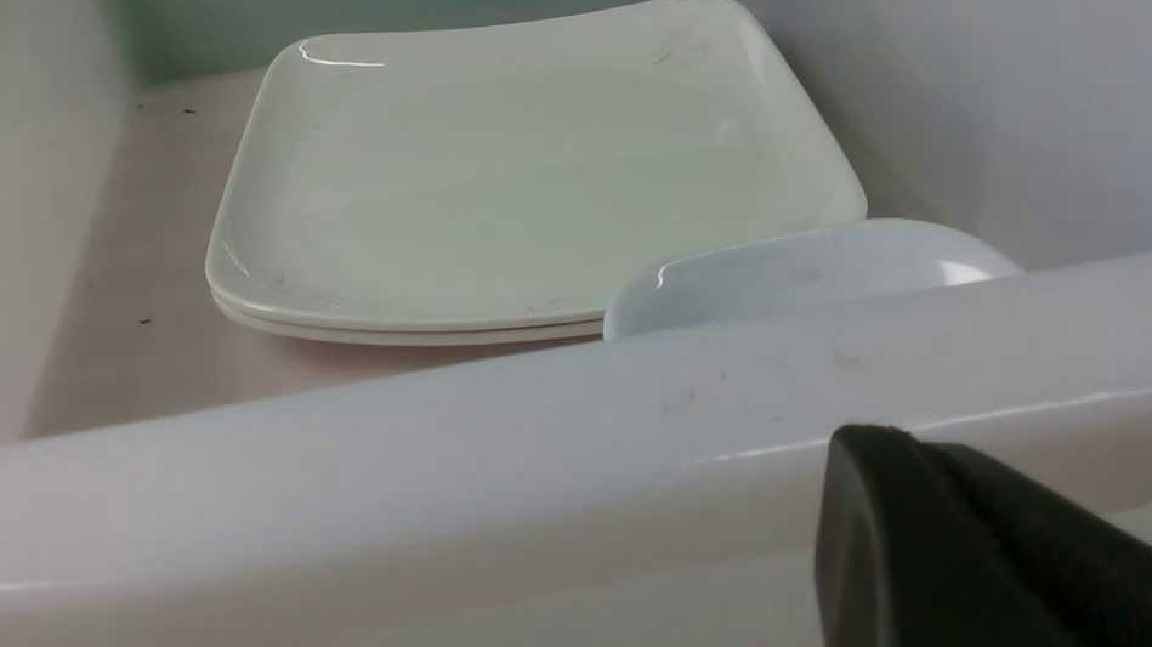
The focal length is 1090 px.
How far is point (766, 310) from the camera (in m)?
0.324
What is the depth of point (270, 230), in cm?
43.8
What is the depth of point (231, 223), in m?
0.432
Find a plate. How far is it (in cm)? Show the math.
Location: (521, 160)
Endpoints: (218, 211), (836, 143)
Apparent size = sqrt((836 - 218)^2 + (211 - 143)^2) = 622 px
True size ≈ 24.6 cm
Depth = focal length * true size / apparent size = 1090 * 24.6 / 622 = 43.1 cm
